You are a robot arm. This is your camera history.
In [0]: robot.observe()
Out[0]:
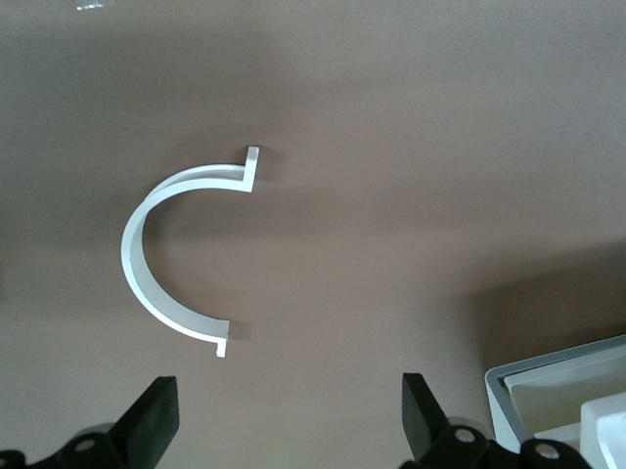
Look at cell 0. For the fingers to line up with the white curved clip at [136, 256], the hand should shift 0.135 m left.
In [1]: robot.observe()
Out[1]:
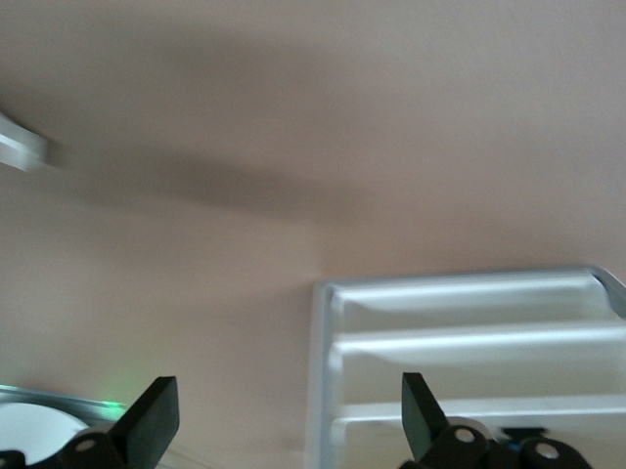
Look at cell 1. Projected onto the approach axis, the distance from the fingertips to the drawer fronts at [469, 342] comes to 0.143 m.
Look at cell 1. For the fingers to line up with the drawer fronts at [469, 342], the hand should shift 0.136 m right.
